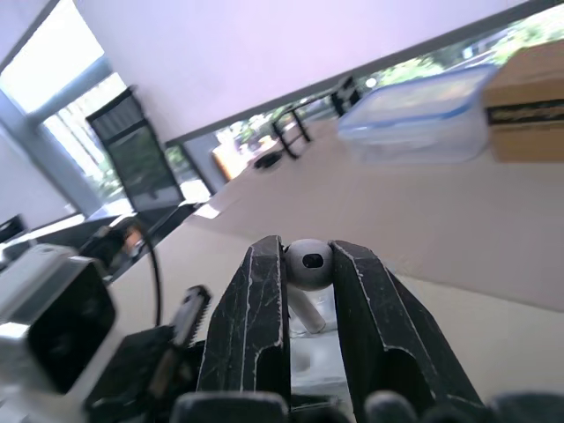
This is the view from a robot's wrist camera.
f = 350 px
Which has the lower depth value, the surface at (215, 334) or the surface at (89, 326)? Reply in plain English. I'd say the surface at (215, 334).
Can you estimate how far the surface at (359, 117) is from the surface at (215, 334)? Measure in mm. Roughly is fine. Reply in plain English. Roughly 468 millimeters in a straight line.
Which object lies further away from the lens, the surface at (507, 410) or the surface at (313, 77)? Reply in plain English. The surface at (313, 77) is further away.
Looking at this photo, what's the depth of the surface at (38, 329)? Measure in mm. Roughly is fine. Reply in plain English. About 119 millimeters from the camera.
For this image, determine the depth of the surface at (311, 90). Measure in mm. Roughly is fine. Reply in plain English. Its depth is about 864 millimeters.
